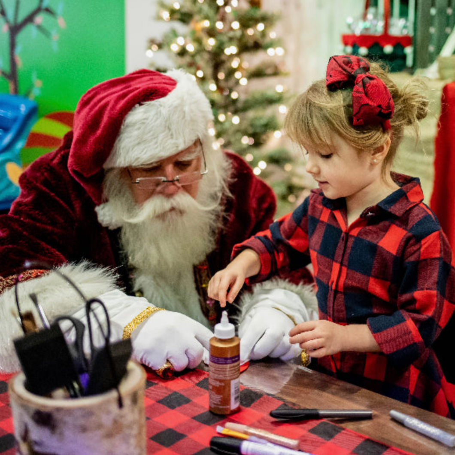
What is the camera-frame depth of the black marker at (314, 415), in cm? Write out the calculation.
Edge pixels: (269, 414), (372, 414)
Physical span across the view: about 17.3 cm
Span in pixels = 372 - 269 = 103 px
Focal length: about 520 px
Distance from the camera = focal length * physical span / span in pixels = 520 * 17.3 / 103 = 87.3 cm
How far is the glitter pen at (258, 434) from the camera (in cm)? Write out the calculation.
Edge pixels: (225, 423), (299, 445)
Physical span across the view: about 11.9 cm
Span in pixels = sqrt((299 - 225)^2 + (445 - 423)^2) = 77 px
Distance from the camera = focal length * physical span / span in pixels = 520 * 11.9 / 77 = 80.4 cm
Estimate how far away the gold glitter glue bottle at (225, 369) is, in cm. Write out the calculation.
Edge pixels: (224, 310), (223, 414)
Physical span across the view: about 17.6 cm
Span in pixels = sqrt((224 - 223)^2 + (414 - 310)^2) = 104 px
Distance from the camera = focal length * physical span / span in pixels = 520 * 17.6 / 104 = 88.0 cm
